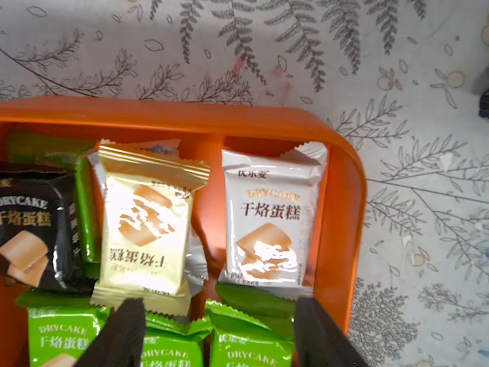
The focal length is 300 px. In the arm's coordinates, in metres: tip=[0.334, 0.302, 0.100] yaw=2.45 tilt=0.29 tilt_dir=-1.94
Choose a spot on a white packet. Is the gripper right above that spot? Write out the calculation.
White packet: pixel (272, 185)
Spot straight below the gripper: (232, 222)
Error right in the picture ≈ 0.020 m
Error up in the picture ≈ 0.020 m
Picture right, in the arm's axes = (cos(yaw), sin(yaw)) = (cos(2.45), sin(2.45)) = (-0.770, 0.638)
Picture up, in the arm's axes = (-sin(yaw), cos(yaw)) = (-0.638, -0.770)
Move = error right × picture right + error up × picture up = 0.020 × (-0.770, 0.638) + 0.020 × (-0.638, -0.770) = (-0.028, -0.003) m
New position = tip + move = (0.334, 0.302) + (-0.028, -0.003) = (0.306, 0.299) m
Length of the move = √((-0.028)² + (-0.003)²) = 0.028 m
Lined up (within 0.02 m)? 0.028 ≥ 0.02, so no
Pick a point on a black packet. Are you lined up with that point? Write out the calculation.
Black packet: pixel (29, 193)
Spot straight below the gripper: (232, 222)
Error right in the picture ≈ -0.101 m
Error up in the picture ≈ 0.016 m
Picture right, in the arm's axes = (cos(yaw), sin(yaw)) = (cos(2.45), sin(2.45)) = (-0.770, 0.638)
Picture up, in the arm's axes = (-sin(yaw), cos(yaw)) = (-0.638, -0.770)
Move = error right × picture right + error up × picture up = -0.101 × (-0.770, 0.638) + 0.016 × (-0.638, -0.770) = (0.068, -0.077) m
New position = tip + move = (0.334, 0.302) + (0.068, -0.077) = (0.402, 0.225) m
Length of the move = √(0.068² + (-0.077)²) = 0.103 m
Lined up (within 0.02 m)? 0.103 ≥ 0.02, so no
